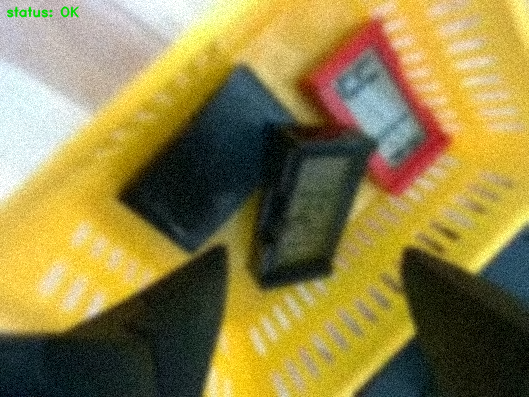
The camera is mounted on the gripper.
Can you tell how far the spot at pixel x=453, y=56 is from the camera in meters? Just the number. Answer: 0.130
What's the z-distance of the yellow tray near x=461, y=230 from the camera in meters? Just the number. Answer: 0.137
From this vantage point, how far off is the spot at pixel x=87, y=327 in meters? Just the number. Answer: 0.063
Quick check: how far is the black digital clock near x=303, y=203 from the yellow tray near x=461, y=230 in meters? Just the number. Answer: 0.063
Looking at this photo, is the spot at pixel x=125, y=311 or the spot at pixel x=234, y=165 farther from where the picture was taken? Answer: spot at pixel x=234, y=165
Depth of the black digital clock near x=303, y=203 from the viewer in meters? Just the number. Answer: 0.129
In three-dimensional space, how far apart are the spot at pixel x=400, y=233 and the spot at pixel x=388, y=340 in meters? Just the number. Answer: 0.044
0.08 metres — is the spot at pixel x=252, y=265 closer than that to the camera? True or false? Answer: false
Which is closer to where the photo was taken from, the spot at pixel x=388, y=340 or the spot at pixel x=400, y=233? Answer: spot at pixel x=388, y=340
